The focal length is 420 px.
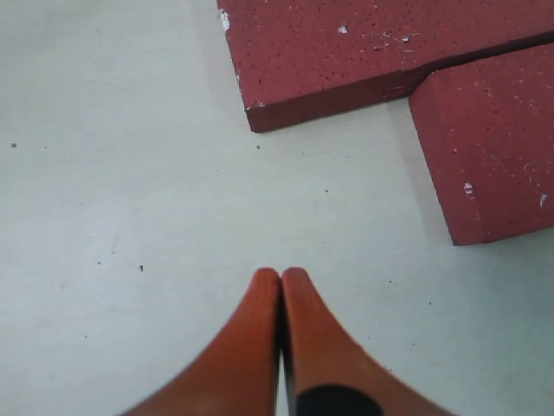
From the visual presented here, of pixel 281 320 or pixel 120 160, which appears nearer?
pixel 281 320

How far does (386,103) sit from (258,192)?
4.86 inches

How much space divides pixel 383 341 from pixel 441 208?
10.7cm

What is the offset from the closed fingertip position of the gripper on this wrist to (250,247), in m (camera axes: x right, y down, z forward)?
(-0.020, 0.012, 0.196)

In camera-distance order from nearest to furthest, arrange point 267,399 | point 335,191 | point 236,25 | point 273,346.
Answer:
point 267,399
point 273,346
point 236,25
point 335,191

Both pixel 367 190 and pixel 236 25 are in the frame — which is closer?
pixel 236 25

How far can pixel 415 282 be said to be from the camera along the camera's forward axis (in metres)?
0.314

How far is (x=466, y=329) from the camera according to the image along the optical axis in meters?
0.309

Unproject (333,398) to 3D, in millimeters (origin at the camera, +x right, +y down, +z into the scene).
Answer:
(8, 30, 61)

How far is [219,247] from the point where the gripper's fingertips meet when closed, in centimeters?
20.1

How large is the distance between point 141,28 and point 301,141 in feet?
0.519

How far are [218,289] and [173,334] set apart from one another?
0.145ft

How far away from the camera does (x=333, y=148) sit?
1.083 ft

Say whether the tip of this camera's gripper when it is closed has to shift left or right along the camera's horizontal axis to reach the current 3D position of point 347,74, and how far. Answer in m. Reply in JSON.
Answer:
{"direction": "right", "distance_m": 0.046}

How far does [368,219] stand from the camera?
321mm

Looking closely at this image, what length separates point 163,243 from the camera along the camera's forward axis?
1.035 ft

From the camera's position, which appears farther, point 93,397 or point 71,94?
point 71,94

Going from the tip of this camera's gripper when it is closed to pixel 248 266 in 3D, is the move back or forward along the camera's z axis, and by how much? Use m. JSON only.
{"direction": "forward", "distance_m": 0.194}

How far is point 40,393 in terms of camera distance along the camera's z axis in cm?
29.7

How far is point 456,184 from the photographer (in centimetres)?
29.0

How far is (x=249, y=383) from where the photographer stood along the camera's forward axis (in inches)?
2.59

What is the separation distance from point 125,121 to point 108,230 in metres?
0.084

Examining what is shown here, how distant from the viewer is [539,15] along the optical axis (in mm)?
291

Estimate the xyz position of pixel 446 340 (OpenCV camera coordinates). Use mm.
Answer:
(122, 108, 307)

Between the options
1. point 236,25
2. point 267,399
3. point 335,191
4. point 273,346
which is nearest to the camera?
point 267,399

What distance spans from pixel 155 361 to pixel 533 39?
1.121 ft

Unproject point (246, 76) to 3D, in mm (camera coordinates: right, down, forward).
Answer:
(-19, -74, 281)
